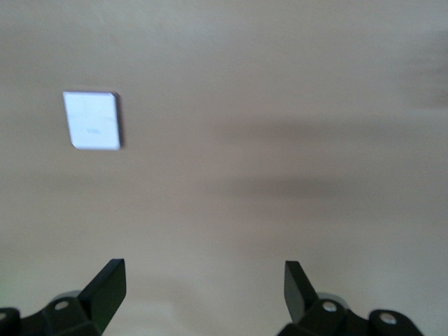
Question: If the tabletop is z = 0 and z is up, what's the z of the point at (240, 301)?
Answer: 0.0 centimeters

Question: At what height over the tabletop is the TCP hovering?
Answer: 28.5 centimeters

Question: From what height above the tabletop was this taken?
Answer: 41.6 centimeters

